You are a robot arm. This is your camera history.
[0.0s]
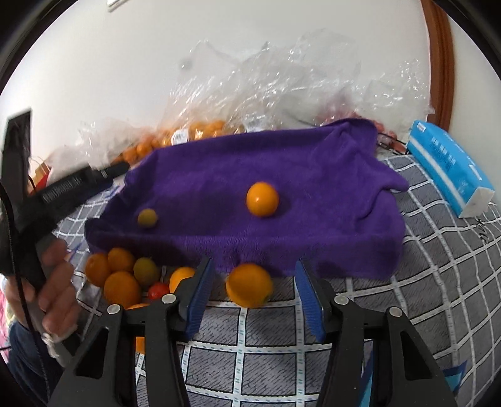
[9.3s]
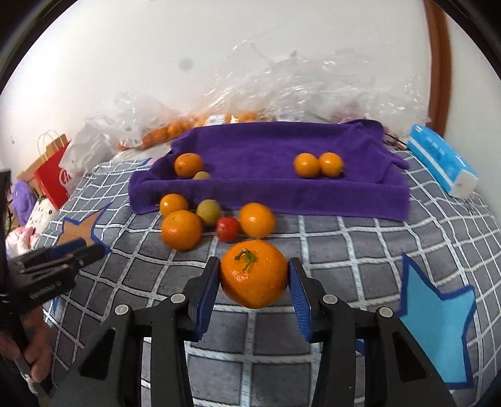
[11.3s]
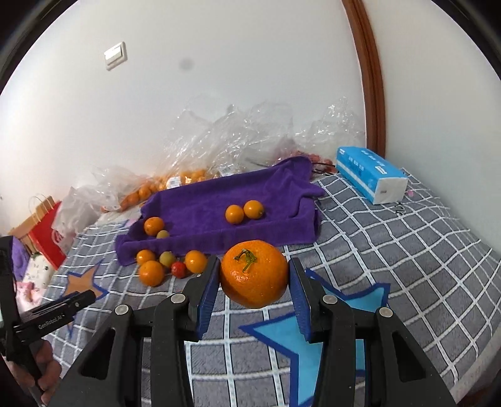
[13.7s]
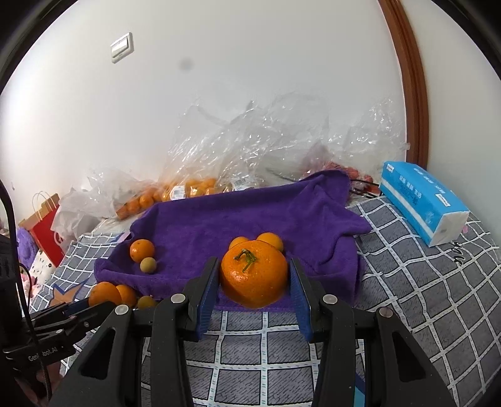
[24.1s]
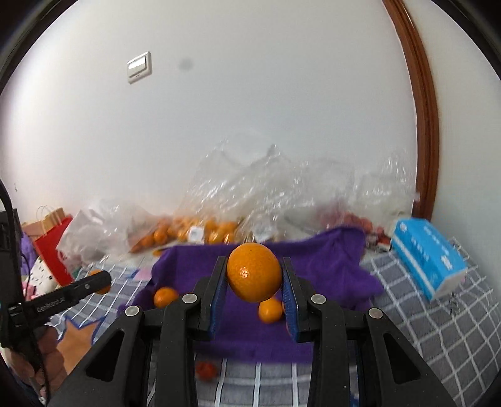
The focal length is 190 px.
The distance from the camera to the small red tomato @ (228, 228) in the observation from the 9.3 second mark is 17 centimeters.
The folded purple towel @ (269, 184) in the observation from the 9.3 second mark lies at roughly 19 centimeters from the camera.
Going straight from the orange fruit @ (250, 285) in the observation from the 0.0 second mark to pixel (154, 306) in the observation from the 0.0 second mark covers 7 centimeters.
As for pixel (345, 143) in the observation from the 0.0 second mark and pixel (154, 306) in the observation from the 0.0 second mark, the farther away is pixel (345, 143) in the observation from the 0.0 second mark.
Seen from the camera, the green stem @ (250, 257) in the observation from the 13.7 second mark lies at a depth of 10 centimeters.
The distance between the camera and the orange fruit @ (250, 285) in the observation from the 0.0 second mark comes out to 13 centimeters.
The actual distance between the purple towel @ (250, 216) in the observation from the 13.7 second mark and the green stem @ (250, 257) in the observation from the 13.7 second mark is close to 22 centimeters.
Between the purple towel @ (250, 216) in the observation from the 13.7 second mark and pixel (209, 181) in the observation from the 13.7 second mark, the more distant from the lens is pixel (209, 181) in the observation from the 13.7 second mark.
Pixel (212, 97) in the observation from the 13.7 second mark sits 41 centimeters from the camera.
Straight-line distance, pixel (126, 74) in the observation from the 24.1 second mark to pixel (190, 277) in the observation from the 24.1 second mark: 61 centimeters.
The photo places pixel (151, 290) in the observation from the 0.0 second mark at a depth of 13 centimeters.
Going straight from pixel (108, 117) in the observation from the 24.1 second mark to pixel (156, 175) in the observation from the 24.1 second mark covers 28 centimeters.
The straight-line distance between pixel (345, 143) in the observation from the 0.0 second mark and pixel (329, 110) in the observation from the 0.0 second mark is 9 centimeters.
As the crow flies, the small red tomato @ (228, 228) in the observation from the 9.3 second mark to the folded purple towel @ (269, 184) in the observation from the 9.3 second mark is 6 centimeters.
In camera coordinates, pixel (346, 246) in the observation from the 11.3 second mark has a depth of 23 centimeters.
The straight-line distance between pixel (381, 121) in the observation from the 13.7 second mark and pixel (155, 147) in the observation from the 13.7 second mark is 58 centimeters.
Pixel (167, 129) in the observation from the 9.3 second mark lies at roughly 43 centimeters from the camera.
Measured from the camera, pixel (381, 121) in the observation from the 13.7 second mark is 31 centimeters away.
